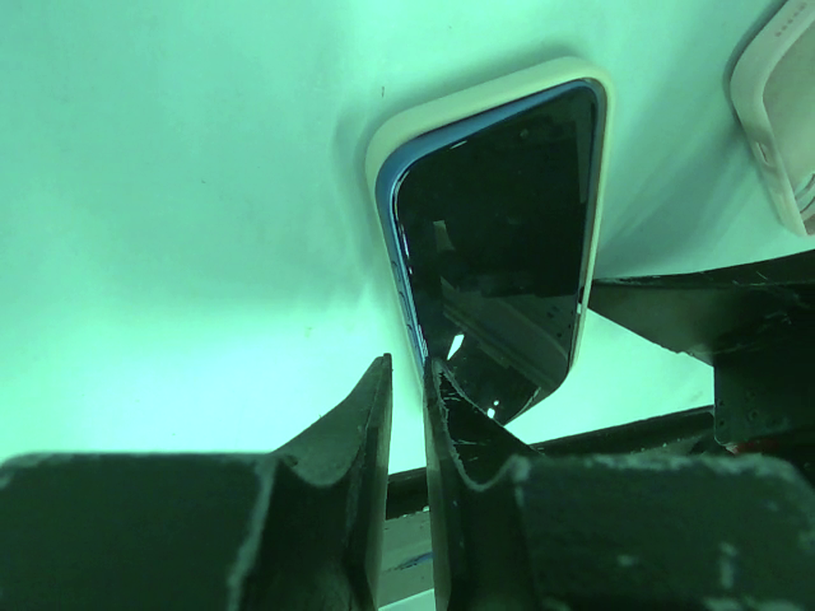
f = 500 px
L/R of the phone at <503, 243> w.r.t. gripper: Right
